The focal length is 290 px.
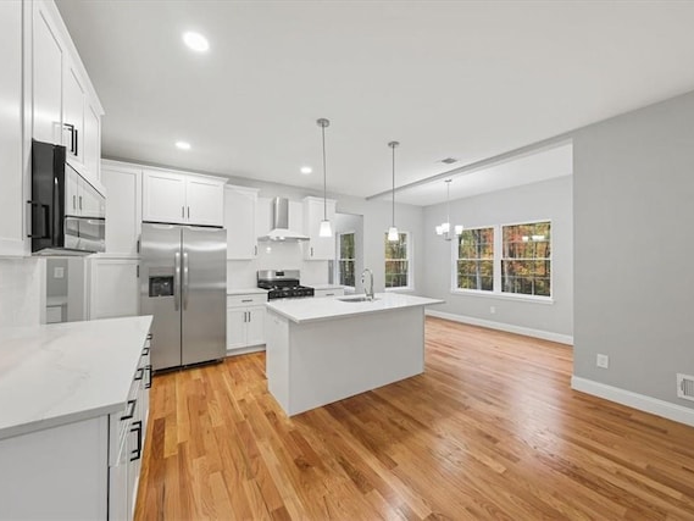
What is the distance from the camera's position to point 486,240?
6264mm

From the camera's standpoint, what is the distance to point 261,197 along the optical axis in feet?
16.2

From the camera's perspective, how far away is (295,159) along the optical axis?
3.93 m

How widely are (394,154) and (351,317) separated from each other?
7.40 feet

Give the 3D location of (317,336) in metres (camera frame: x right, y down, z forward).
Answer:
(-0.29, 0.71, 2.70)

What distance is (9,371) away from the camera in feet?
3.66

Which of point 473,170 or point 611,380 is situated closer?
point 611,380

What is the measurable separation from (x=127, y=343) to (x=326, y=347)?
162 cm

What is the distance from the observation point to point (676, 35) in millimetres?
1931

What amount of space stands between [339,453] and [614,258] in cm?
315

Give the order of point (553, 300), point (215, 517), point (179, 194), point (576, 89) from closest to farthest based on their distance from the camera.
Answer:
point (215, 517) < point (576, 89) < point (179, 194) < point (553, 300)

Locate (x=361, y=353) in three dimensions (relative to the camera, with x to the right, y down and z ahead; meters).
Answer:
(0.14, 0.97, 3.03)

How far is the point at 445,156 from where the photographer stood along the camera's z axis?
3.95 metres

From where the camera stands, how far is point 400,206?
23.1ft

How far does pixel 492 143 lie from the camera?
11.5 feet

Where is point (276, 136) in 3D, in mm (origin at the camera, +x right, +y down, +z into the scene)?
(-809, -1395, 3205)

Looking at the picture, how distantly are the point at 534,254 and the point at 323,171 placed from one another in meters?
4.14

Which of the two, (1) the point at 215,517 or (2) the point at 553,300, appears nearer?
(1) the point at 215,517

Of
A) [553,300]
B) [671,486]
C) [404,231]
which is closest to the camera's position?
[671,486]

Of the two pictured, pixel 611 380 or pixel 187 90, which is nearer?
pixel 187 90

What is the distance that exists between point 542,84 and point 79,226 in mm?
3298

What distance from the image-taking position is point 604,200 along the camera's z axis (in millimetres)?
3027

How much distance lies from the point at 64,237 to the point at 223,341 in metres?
2.94
